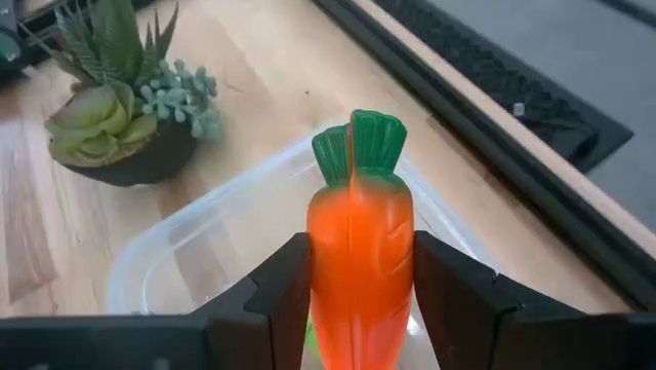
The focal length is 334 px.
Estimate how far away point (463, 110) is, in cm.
24.5
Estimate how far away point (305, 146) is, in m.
0.19
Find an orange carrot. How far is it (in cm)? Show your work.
Location: (358, 242)
Endpoints: (311, 240), (412, 240)
Size in pixels = 412 - 311 = 101 px
Physical size: about 3.0 cm
Distance from the camera = focal length * physical size / size in pixels = 334 * 3.0 / 101 = 9.9 cm
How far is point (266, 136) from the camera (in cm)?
28.7
